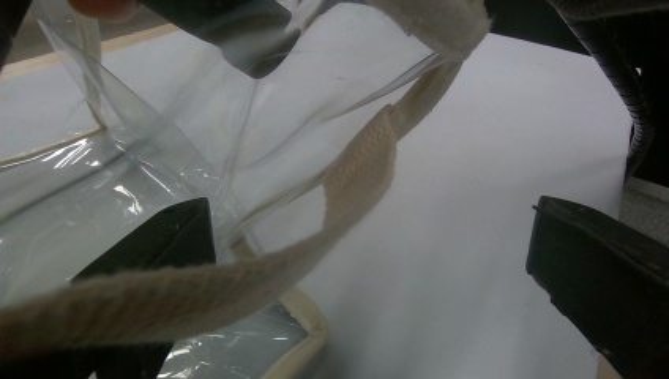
(1) Find the distance between pixel [169, 251] and pixel [392, 250]. Answer in centimeters. Digits only.
Solution: 15.6
(2) Of pixel [169, 251] and pixel [526, 340], which has the smaller depth?
Solution: pixel [169, 251]
(3) How much extra distance from the camera does pixel [619, 183] have compared with pixel [519, 346]? Answer in centimeters. Digits only.
Solution: 10.7
(4) How far from pixel [619, 183] is pixel [526, 340]? Answer in centimeters. Digits only.
Solution: 18.7
